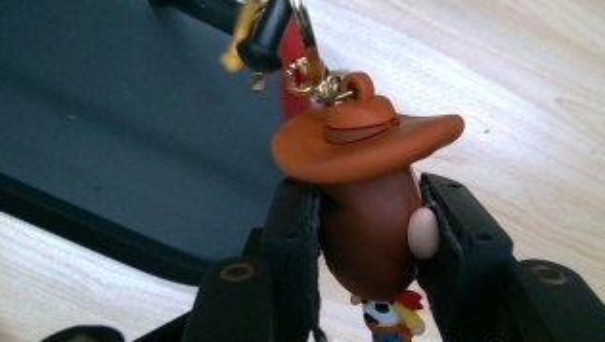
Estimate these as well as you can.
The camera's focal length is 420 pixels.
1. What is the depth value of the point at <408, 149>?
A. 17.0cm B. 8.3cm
B. 8.3cm
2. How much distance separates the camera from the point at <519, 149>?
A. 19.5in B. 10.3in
B. 10.3in
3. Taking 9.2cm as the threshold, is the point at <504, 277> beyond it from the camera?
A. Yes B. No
B. No
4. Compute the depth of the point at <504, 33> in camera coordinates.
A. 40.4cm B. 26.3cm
B. 26.3cm
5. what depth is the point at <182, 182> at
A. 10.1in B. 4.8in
A. 10.1in
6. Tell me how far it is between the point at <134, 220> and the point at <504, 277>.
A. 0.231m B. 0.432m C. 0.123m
A. 0.231m
